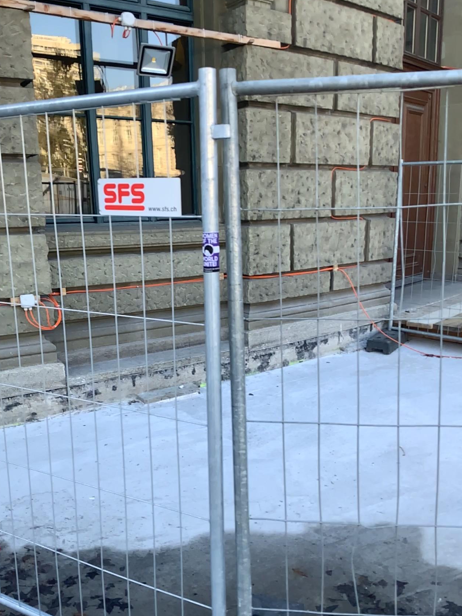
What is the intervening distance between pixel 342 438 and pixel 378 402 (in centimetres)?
70

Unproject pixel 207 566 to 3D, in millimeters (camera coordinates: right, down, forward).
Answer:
(-105, 1180, 2636)

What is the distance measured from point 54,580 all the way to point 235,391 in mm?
1579

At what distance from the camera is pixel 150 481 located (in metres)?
2.34

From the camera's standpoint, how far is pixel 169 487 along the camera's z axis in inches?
129

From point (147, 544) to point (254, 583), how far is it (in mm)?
596

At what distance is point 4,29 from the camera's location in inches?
153

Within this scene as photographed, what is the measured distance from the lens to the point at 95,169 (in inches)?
126

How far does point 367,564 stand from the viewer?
104 inches

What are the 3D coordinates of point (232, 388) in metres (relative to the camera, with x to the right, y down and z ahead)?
(0.00, 0.21, 1.54)

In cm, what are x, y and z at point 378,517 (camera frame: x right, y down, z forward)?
(78, 111, 307)

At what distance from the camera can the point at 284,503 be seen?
3.24m

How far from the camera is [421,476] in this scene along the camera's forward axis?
3464 mm

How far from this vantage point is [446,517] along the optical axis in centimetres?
307

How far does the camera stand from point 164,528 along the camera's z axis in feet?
9.44

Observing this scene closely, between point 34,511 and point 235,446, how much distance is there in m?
1.88
